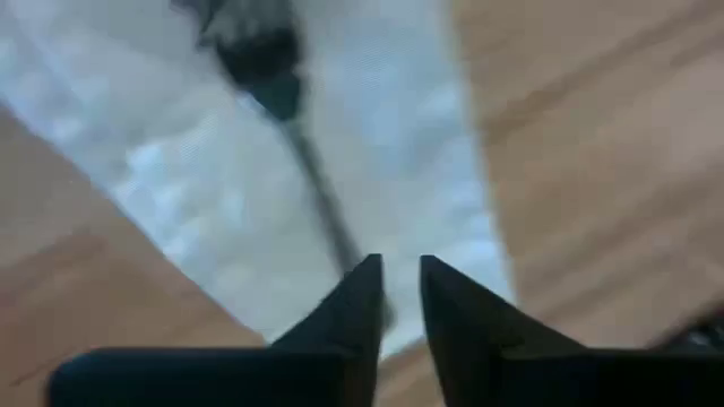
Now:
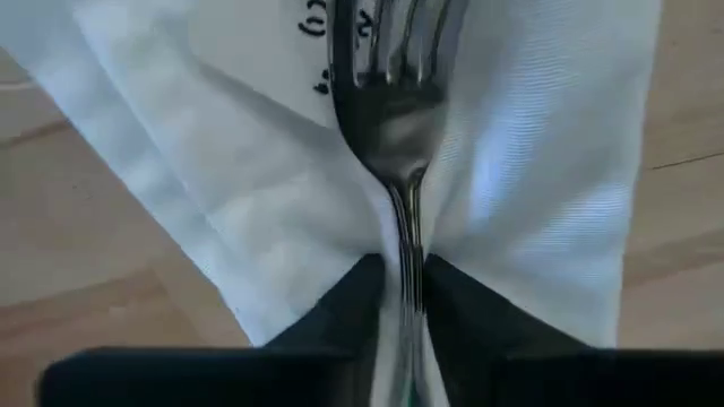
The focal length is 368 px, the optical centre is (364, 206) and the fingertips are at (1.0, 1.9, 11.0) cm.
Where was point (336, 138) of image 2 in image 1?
[230, 78]
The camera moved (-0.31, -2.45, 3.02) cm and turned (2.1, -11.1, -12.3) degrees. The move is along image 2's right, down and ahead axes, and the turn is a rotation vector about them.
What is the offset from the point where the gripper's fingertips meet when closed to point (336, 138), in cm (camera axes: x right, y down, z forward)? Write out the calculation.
Match in image 1: (230, 78)
Lens distortion: small
Without the rotation = (230, 78) rotated by (-2.1, 11.1, 12.3) degrees = (334, 81)
Shift in y = 81 - 138 = -57 px
Pixels from centre = 81 - 206 = -125 px
Depth = (focal length * move down - pixels from centre * move ahead) / shift = (368 * (-2.45) - (-125) * 3.02) / (-57) = (-901.6 - (-377.5)) / (-57) = -524.1 / (-57) = 9.2 cm
Right of the camera = (x - centre x) * depth / focal length = (336 - 364) * 9.2 / 368 = -0.7 cm
Down from the camera = (y - centre y) * depth / focal length = (138 - 206) * 9.2 / 368 = -1.7 cm
Offset = (right, down, depth) - fingertips = (-0.7, -1.7, 9.2) - (1.0, 1.9, 11.0) = (-1.7, -3.6, -1.8) cm
Would the fingertips close on that exact spot? no
